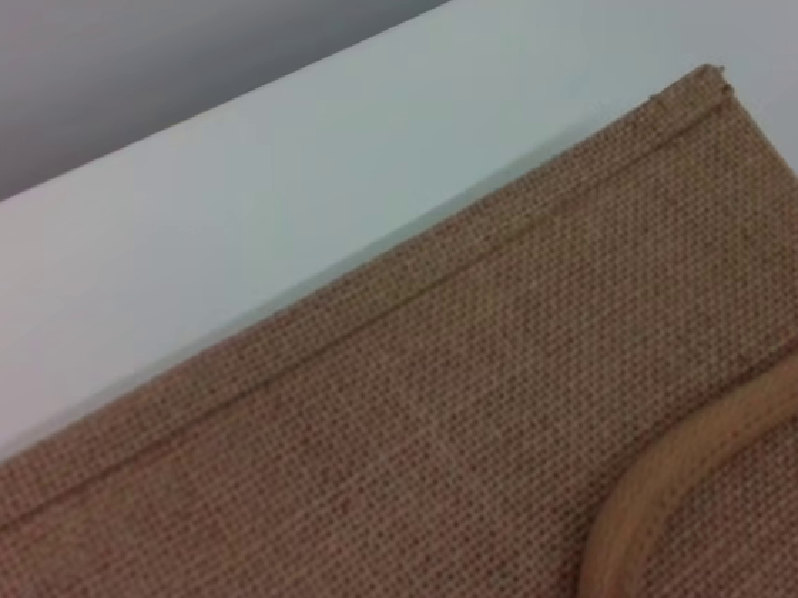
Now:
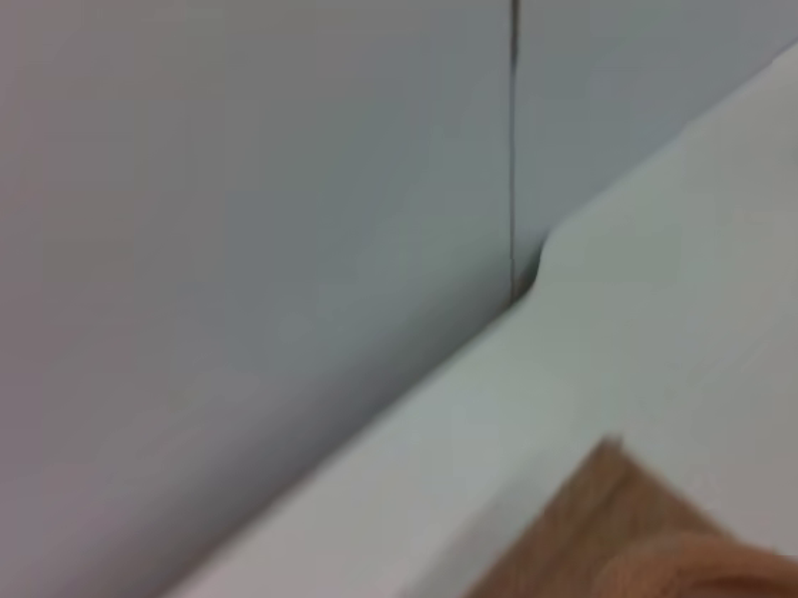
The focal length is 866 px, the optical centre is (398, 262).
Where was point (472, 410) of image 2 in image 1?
[484, 52]
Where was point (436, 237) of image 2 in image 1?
out of view
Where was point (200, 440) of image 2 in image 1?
[181, 4]
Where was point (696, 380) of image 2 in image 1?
[730, 62]
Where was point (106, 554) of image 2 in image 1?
[61, 107]
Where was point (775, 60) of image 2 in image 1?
out of view
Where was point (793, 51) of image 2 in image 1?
out of view
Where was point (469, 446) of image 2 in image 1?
[476, 84]
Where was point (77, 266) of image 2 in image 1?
out of view
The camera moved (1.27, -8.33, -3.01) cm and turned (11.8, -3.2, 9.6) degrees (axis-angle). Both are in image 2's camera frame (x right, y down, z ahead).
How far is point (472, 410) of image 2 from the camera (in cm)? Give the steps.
Match in image 1: (484, 52)
Lens distortion: small
With the camera's turn undone = (484, 52) rotated by (-11.8, 3.2, -9.6) degrees = (509, 218)
Disparity in y = 218 - 410 = -192 px
Pixels from centre = 218 - 262 = -44 px
Depth = (focal length × move down - pixels from centre × move ahead) / disparity = (866 × (-8.33) - (-44) × (-3.01)) / (-192) = (-7213.78 - 132.44) / (-192) = -7346.22 / (-192) = 38.3 cm
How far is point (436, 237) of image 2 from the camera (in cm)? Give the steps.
Match in image 1: out of view, so can't triangulate
Depth by eye ≈ 40.1 cm
